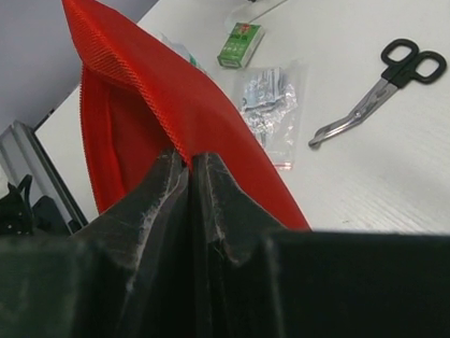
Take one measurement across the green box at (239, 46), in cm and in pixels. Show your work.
True size ~ 6.1 cm
Endpoints: (228, 67), (252, 25)
Size in pixels = sqrt((252 - 228)**2 + (67 - 25)**2) = 48 px
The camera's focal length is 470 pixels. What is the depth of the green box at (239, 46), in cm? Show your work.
Depth = focal length * true size / size in pixels = 470 * 6.1 / 48 = 59.7 cm
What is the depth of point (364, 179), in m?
0.409
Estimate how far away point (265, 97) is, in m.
0.505
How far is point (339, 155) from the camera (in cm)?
43.4
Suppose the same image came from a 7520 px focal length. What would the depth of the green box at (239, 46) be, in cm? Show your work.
Depth = focal length * true size / size in pixels = 7520 * 6.1 / 48 = 955.7 cm
